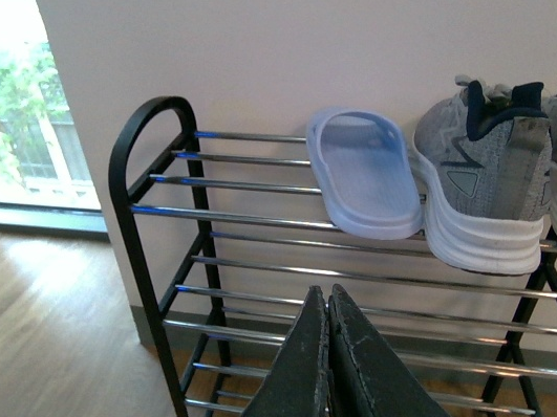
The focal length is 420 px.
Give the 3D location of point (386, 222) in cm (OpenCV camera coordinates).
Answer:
(8.3, 1.1, 31.8)

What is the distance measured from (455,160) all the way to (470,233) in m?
0.05

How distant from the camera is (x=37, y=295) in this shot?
1.05 m

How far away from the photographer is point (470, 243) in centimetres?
28.2

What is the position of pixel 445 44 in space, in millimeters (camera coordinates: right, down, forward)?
(185, -182, 453)

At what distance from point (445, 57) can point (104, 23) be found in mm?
405

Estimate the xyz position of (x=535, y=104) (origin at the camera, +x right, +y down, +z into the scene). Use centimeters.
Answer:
(19.0, -7.7, 29.9)

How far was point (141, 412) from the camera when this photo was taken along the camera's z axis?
2.572ft

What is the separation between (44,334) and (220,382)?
0.43 meters

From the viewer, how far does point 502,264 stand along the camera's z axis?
0.28m

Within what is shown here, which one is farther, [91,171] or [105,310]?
[105,310]

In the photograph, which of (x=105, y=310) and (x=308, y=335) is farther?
(x=105, y=310)

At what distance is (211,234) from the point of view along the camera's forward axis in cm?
61.6

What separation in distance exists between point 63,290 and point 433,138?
1004 millimetres

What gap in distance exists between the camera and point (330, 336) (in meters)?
0.08

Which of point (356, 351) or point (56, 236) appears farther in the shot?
point (56, 236)

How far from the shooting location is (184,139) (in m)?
0.51

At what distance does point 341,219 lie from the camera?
33.3 cm

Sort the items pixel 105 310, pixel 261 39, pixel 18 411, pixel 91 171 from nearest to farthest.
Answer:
pixel 261 39 < pixel 91 171 < pixel 18 411 < pixel 105 310

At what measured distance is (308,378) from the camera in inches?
2.68

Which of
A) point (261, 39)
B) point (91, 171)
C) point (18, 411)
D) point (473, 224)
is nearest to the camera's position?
point (473, 224)

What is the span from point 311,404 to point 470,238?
0.824 feet

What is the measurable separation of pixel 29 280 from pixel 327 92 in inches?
38.36
